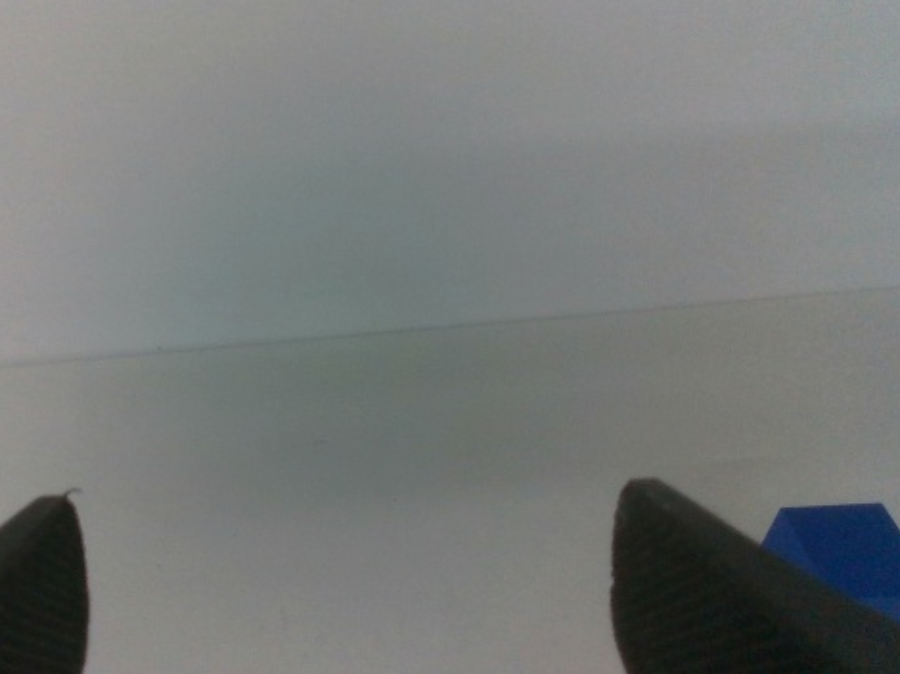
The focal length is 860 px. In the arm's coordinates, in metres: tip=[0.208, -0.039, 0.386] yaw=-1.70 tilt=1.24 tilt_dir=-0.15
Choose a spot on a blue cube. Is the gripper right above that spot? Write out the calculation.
Blue cube: at (841, 540)
Going straight down, the gripper lands: below the image
Offset right in the image ≈ 0.235 m
Offset up in the image ≈ 0.157 m
Image right, in the arm's axes = (cos(yaw), sin(yaw)) = (cos(-1.70), sin(-1.70)) = (-0.129, -0.992)
Image up, in the arm's axes = (-sin(yaw), cos(yaw)) = (0.992, -0.129)
Move = offset right × image right + offset up × image up = 0.235 × (-0.129, -0.992) + 0.157 × (0.992, -0.129) = (0.125, -0.253) m
New position = tip + move = (0.208, -0.039) + (0.125, -0.253) = (0.333, -0.292) m
Length of the move = √(0.125² + (-0.253)²) = 0.282 m
Lined up (within 0.02 m)? 0.282 ≥ 0.02, so no
